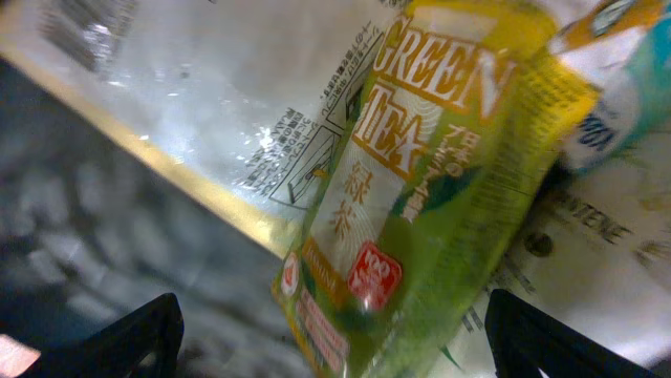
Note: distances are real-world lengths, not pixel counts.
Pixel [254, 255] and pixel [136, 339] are eight centimetres apart.
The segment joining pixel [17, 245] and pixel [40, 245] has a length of one centimetre.
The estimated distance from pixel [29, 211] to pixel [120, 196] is four centimetres.
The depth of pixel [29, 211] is fifteen centimetres.
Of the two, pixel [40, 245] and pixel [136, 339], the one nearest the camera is pixel [136, 339].
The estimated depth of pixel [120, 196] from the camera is fifteen centimetres.
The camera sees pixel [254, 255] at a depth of sixteen centimetres.
